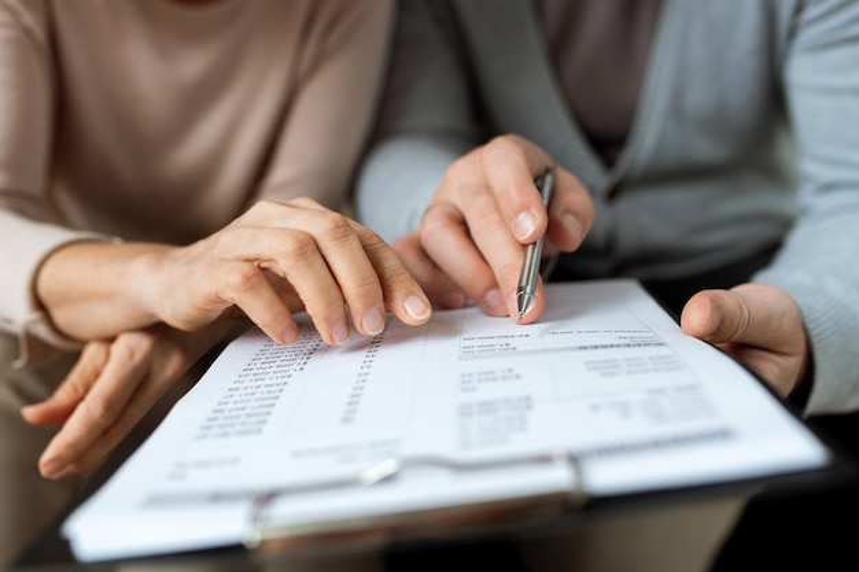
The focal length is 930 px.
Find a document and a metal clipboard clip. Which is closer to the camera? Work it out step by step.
Document: at (442, 423), depth ≈ 29.8 cm
Metal clipboard clip: at (405, 521), depth ≈ 26.4 cm
Depths: 26.4 < 29.8
Closer: metal clipboard clip
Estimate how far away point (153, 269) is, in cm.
40.3
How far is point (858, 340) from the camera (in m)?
0.402
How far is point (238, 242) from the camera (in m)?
0.372
